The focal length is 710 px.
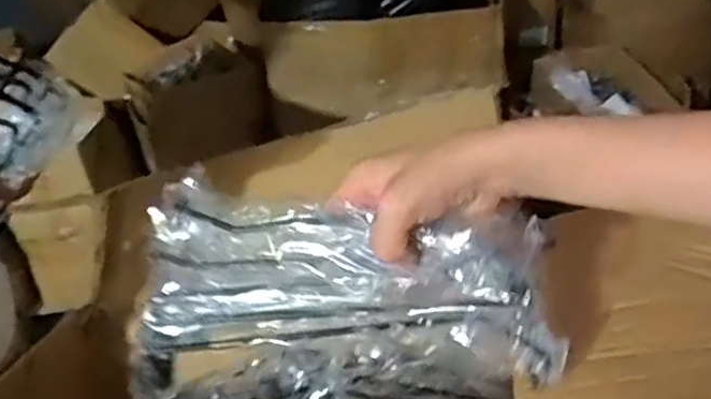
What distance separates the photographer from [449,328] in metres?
0.463

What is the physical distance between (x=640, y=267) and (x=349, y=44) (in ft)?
3.556

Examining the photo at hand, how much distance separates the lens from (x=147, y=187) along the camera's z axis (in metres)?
1.109

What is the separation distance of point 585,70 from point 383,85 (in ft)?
2.164

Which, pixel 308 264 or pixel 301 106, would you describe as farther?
pixel 301 106

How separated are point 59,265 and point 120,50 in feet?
1.982

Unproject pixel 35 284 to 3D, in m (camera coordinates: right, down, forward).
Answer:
(-0.875, 0.235, 1.997)

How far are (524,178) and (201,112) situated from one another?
151.2cm

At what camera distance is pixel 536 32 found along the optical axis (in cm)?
217.9

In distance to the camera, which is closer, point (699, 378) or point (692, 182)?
point (692, 182)

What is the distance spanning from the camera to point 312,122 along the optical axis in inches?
72.10

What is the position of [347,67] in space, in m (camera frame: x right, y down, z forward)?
(-0.018, -0.302, 1.640)

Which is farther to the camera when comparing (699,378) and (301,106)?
(301,106)

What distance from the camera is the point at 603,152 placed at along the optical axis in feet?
1.397

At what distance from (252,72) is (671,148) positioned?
1.499 m

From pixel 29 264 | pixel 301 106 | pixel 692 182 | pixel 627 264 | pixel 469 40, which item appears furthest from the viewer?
pixel 29 264

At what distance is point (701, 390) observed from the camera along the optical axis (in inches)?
17.78

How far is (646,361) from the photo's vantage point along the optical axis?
1.651 feet

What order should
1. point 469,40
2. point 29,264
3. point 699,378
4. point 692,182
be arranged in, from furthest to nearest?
point 29,264
point 469,40
point 699,378
point 692,182

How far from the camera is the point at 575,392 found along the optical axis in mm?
485

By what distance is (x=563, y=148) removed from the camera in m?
0.427

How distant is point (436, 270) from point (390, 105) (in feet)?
4.195

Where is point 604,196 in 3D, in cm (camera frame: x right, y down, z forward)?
(15.7, -0.2, 44.4)
